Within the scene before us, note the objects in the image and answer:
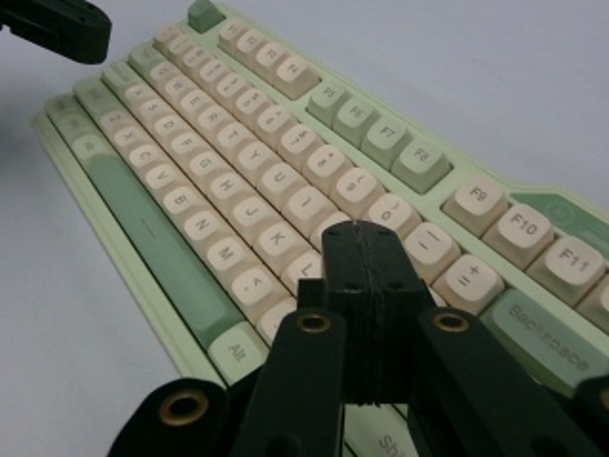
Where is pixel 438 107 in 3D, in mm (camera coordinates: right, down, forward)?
(76, -69, 232)

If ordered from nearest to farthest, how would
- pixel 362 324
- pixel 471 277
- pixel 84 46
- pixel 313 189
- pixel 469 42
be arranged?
pixel 362 324 < pixel 471 277 < pixel 313 189 < pixel 84 46 < pixel 469 42

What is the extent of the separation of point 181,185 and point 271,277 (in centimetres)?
6.6

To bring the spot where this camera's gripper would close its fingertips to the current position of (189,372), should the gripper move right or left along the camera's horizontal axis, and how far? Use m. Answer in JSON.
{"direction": "left", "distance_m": 0.053}

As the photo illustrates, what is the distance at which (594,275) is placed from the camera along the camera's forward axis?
126 millimetres

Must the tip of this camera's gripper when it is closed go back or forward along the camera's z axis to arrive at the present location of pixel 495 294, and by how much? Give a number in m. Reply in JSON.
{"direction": "forward", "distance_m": 0.023}

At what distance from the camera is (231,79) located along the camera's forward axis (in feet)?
0.715

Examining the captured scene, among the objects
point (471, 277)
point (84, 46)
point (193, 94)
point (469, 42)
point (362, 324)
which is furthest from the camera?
point (469, 42)

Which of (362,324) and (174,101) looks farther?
(174,101)

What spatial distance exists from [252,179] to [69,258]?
106 millimetres

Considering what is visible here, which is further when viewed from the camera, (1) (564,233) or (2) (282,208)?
(2) (282,208)

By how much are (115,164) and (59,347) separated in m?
0.087

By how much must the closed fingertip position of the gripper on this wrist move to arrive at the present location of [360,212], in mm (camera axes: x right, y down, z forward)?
(9, -13, 51)

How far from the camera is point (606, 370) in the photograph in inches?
4.56

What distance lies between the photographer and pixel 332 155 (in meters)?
0.176

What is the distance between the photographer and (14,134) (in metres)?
0.279

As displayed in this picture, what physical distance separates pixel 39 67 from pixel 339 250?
339 millimetres

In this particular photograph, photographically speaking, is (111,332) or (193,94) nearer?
(111,332)

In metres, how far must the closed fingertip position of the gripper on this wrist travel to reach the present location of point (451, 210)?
0.063

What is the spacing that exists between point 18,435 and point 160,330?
7.4cm

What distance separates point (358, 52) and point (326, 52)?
0.072ft

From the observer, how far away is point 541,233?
0.136m

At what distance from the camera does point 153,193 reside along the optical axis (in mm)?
192

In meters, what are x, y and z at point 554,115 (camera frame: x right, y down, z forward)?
(0.134, -0.061, 0.215)

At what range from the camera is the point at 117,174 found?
20.1cm

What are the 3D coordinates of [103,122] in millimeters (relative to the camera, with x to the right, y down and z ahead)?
(-107, -56, 223)

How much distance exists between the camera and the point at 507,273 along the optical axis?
0.460ft
